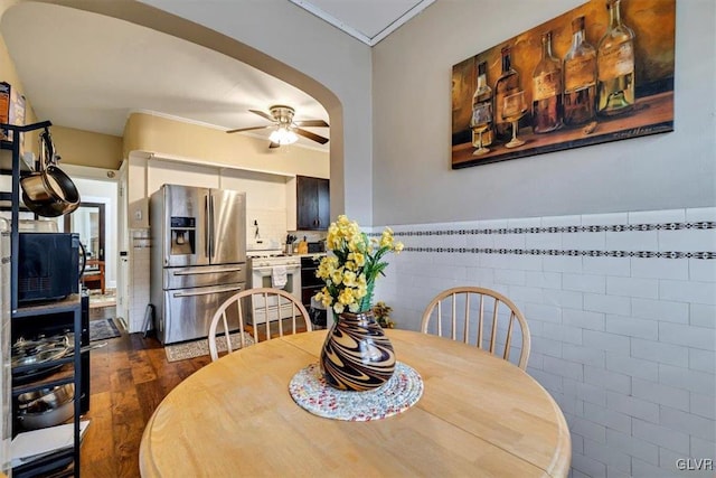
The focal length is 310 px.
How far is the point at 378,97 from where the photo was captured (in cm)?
229

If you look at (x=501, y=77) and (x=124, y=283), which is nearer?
(x=501, y=77)

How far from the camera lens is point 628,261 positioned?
123 centimetres

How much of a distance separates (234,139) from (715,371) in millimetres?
4691

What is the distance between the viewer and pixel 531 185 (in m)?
1.52

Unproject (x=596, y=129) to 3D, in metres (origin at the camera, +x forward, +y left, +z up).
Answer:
(1.30, -1.00, 0.46)

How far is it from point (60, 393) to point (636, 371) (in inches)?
118

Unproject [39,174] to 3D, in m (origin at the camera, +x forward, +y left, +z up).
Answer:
(1.60, 1.64, 0.33)

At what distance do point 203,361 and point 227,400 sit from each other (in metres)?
2.45

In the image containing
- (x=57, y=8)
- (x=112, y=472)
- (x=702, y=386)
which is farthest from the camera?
(x=57, y=8)

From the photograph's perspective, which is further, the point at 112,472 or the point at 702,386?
the point at 112,472

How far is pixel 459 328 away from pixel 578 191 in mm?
943

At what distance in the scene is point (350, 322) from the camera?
865 millimetres

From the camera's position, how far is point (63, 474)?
1.50m

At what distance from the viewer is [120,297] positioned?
168 inches

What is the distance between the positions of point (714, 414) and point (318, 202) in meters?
4.50

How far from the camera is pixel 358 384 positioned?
83cm

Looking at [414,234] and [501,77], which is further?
[414,234]

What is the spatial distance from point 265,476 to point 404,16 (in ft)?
8.02

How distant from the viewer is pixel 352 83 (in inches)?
87.7

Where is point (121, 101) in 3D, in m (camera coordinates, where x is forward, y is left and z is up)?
(3.29, 2.51, 1.46)

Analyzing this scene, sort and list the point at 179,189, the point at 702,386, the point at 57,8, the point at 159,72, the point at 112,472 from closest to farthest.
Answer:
the point at 702,386 → the point at 112,472 → the point at 57,8 → the point at 159,72 → the point at 179,189

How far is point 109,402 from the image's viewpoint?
215 cm
